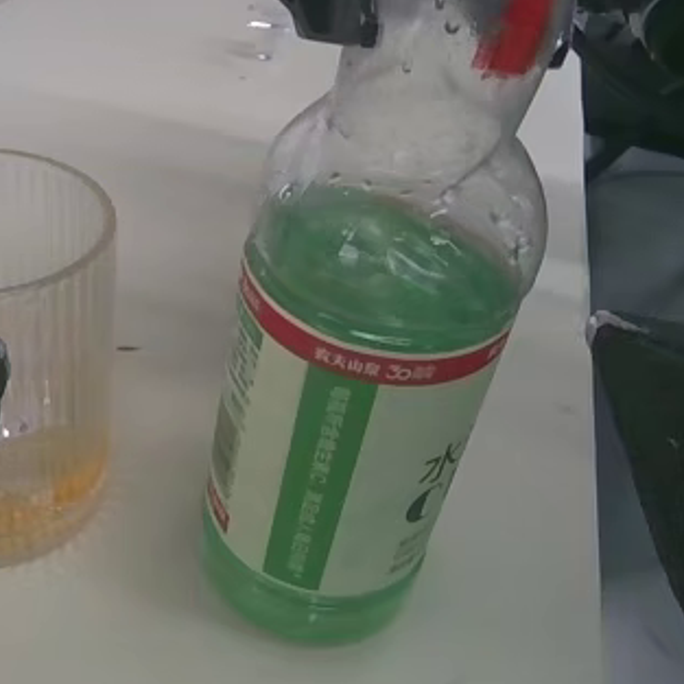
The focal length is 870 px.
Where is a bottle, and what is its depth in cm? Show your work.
Position in the image: (398, 237)
Edge pixels: (267, 173), (543, 248)
Span in the image = sqrt((543 - 267)**2 + (248 - 173)**2) = 286 px
Actual span ~ 5.9 cm
Depth = focal length * actual span / span in the image = 870 * 5.9 / 286 = 17.9 cm
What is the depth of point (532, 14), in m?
0.145
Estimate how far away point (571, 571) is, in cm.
24.1
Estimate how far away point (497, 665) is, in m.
0.216
